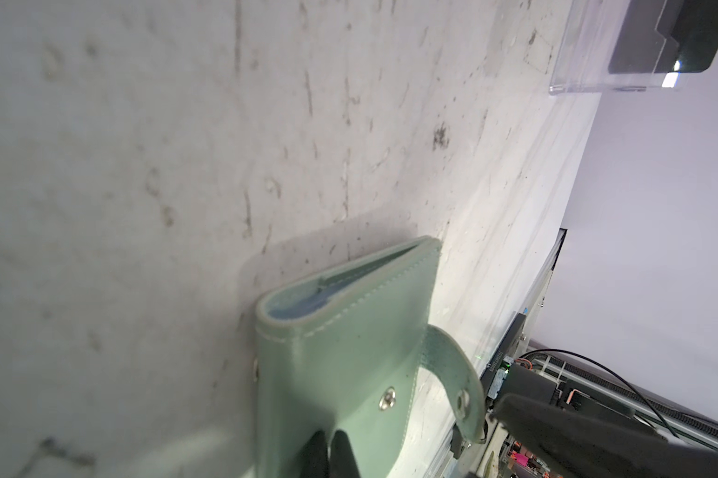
How far to the side of the end effector does the dark credit card seen at [666, 35] lie? 0.205 m right
As viewed from the wrist camera, by how much is the dark credit card seen at [666, 35] above or below the gripper's line? 0.123 m up
If we only count the gripper's forward direction, how far is the dark credit card seen at [666, 35] from the fingertips? 0.169 m
